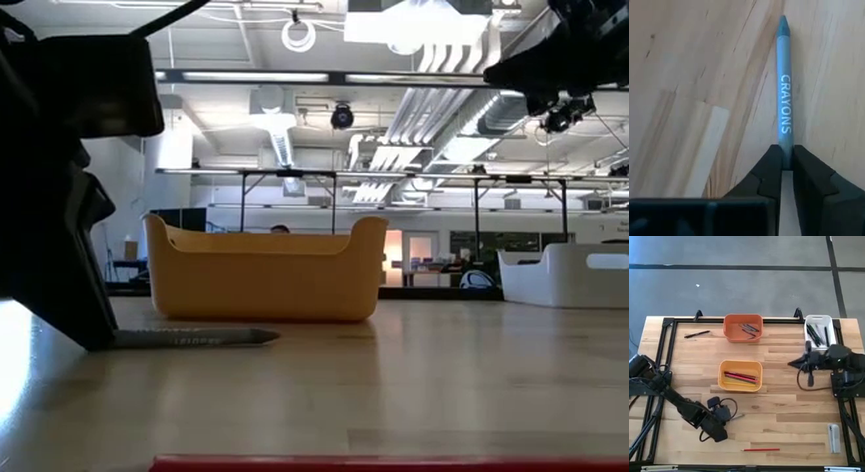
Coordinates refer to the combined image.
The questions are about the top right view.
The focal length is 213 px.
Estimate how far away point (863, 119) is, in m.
0.104
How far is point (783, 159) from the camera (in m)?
0.095
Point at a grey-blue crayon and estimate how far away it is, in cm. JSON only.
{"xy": [784, 98], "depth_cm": 9.9}
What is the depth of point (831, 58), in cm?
10.9
